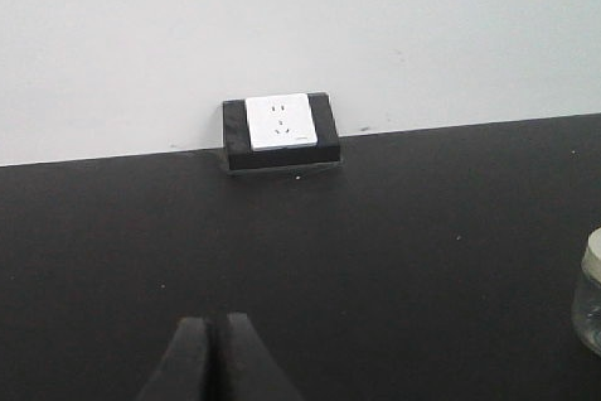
Input: What's the spacing between the jaw tips and the jar?
Output: roughly 406 millimeters
